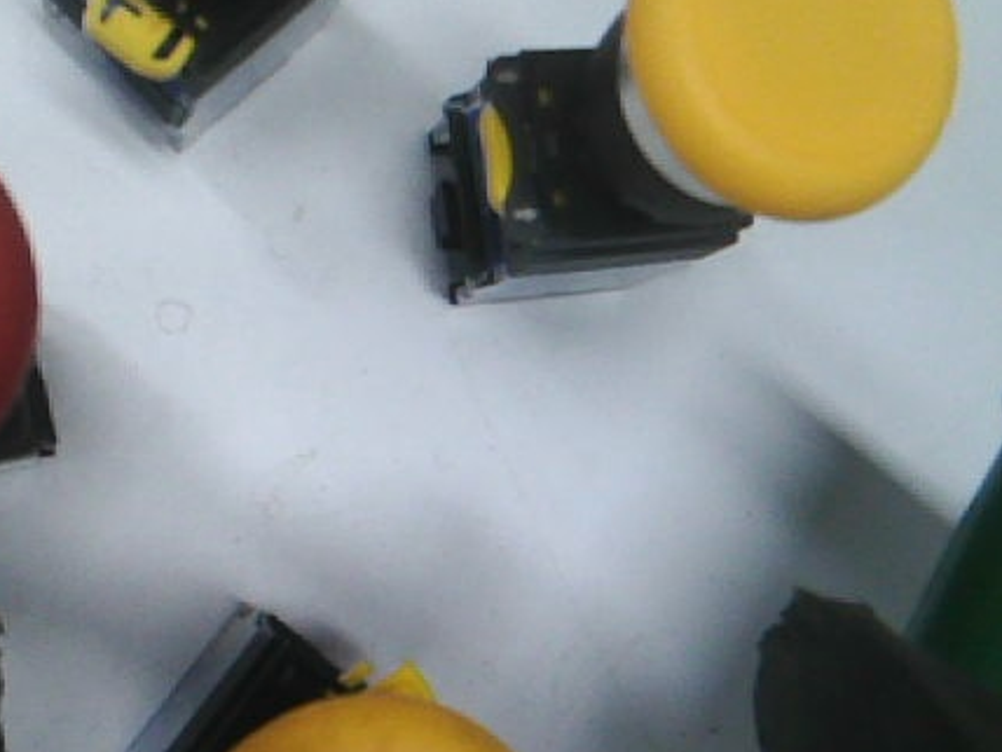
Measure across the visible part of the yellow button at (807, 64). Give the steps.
Physical span: about 3.7 cm
Endpoints: (630, 64), (956, 64)
Span in pixels = 956 - 630 = 326 px
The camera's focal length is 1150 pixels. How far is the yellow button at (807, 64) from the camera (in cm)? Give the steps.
Distance from the camera = focal length * physical span / span in pixels = 1150 * 3.7 / 326 = 13.1 cm
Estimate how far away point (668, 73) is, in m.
0.117
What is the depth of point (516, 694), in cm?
18.5
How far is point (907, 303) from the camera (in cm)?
21.2
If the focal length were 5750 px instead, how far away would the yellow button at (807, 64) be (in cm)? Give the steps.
Distance from the camera = focal length * physical span / span in pixels = 5750 * 3.7 / 326 = 65.3 cm
